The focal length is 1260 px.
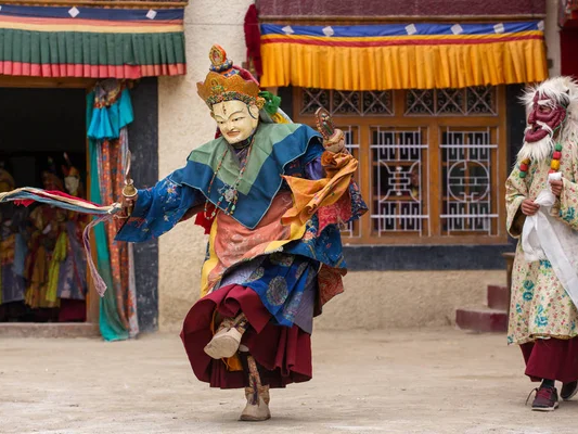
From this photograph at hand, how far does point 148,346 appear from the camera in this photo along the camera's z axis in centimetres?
1087

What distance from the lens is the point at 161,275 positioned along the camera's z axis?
38.4ft

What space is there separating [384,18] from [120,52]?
8.06 feet

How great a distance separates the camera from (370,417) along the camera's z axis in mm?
6428

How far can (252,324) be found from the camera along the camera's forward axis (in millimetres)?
6169

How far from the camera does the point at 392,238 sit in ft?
39.4

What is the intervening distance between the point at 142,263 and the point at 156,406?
459cm

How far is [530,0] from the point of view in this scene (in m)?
11.7

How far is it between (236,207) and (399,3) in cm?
566

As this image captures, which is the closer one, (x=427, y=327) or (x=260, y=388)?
(x=260, y=388)

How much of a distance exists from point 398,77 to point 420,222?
1.43m

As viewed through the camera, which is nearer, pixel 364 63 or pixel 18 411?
pixel 18 411

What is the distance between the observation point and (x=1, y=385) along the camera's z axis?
8181 millimetres

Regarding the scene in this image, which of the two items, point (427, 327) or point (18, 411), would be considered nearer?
point (18, 411)

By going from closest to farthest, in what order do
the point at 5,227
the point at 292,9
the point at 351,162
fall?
the point at 351,162
the point at 292,9
the point at 5,227

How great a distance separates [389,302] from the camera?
11910 mm

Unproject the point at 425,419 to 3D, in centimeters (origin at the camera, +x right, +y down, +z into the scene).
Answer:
(69, 101, 631)

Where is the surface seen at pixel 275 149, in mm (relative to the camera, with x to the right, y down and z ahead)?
(-68, -352, 6547)

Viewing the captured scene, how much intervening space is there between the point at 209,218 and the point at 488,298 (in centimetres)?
559

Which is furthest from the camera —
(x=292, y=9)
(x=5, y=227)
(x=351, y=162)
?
(x=5, y=227)

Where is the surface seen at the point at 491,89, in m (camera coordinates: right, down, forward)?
(1.94, -1.22, 12.02)

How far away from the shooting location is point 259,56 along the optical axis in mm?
11384

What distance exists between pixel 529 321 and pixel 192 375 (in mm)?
2813
